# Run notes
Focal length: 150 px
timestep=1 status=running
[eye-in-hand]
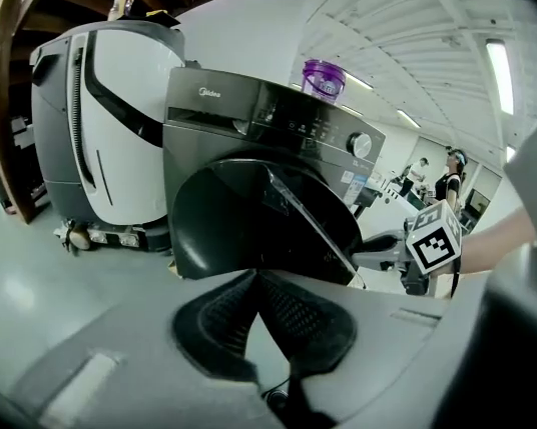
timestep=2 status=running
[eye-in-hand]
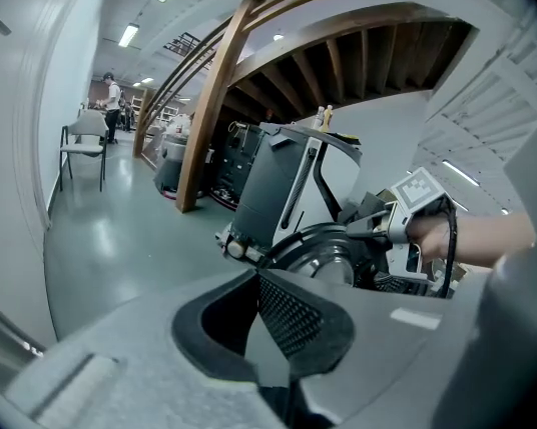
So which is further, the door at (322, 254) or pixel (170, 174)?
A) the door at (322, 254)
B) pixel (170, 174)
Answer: B) pixel (170, 174)
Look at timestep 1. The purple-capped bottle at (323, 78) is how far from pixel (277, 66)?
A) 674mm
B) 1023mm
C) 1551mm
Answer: C) 1551mm
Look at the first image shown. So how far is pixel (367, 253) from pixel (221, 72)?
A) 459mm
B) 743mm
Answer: A) 459mm
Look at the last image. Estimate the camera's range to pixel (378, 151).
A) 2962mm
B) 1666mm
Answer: B) 1666mm
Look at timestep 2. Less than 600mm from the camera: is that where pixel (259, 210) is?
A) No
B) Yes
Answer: A) No
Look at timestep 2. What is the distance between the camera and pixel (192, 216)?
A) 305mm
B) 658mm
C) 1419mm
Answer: C) 1419mm
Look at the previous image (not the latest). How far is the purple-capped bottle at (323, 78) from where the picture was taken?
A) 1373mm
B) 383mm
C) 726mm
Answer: B) 383mm
